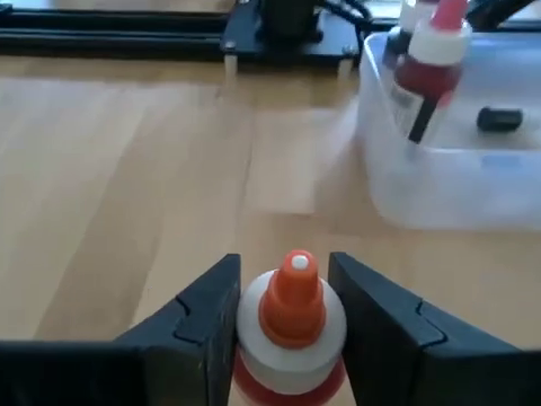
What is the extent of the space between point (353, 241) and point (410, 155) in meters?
0.059

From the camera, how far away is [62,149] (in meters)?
0.272

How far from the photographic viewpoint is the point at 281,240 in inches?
8.78

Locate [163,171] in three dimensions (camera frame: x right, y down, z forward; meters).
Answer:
(-0.077, -0.022, 0.259)

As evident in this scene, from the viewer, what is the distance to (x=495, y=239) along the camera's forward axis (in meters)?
0.231

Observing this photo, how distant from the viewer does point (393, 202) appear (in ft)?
0.753

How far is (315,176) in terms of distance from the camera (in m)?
0.261

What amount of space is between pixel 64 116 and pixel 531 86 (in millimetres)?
390

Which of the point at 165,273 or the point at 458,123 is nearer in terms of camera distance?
the point at 165,273

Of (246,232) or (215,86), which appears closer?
(246,232)

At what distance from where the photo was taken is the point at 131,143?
279 mm

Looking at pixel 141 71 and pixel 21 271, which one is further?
pixel 141 71

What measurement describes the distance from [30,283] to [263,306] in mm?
175

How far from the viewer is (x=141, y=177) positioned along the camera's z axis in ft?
0.834

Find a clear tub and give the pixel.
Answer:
(486,158)

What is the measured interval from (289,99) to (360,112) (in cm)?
6.9

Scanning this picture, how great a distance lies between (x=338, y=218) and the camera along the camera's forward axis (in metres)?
0.237

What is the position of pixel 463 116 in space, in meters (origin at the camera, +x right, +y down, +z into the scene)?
(0.156, -0.070, 0.308)
